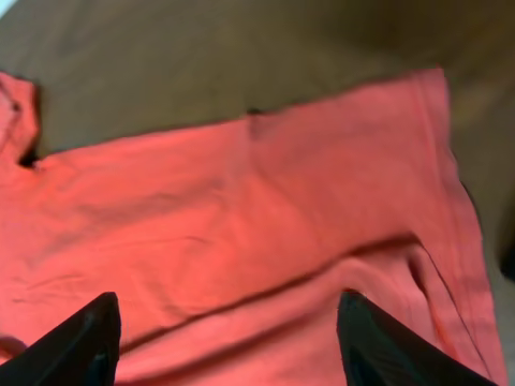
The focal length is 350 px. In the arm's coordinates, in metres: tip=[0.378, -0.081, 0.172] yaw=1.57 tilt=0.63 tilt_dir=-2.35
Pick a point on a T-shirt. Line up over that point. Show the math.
T-shirt: pixel (225, 220)
Going straight down, the gripper lands at: (342, 239)
Error right in the image ≈ -0.098 m
Error up in the image ≈ 0.010 m
Image right, in the arm's axes = (cos(yaw), sin(yaw)) = (cos(1.57), sin(1.57)) = (0.001, 1.000)
Image up, in the arm's axes = (-sin(yaw), cos(yaw)) = (-1.000, 0.001)
Move = error right * image right + error up * image up = -0.098 * (0.001, 1.000) + 0.010 * (-1.000, 0.001) = (-0.010, -0.098) m
New position = tip + move = (0.378, -0.081) + (-0.010, -0.098) = (0.368, -0.179) m
Length of the move = sqrt((-0.010)^2 + (-0.098)^2) = 0.099 m
Lined up before moving (within 0.02 m)? 0.099 >= 0.02, so no
